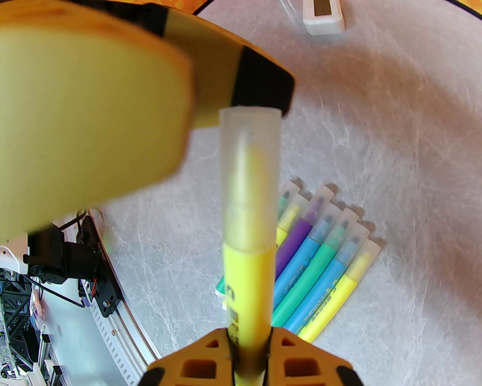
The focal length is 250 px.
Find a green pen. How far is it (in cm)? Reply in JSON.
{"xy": [348, 217], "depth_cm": 20.3}
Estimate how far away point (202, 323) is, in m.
0.256
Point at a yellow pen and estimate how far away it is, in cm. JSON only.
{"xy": [250, 130], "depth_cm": 5.3}
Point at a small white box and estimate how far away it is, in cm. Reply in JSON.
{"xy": [322, 15], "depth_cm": 24.3}
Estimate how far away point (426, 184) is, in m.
0.179
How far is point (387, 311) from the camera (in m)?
0.174
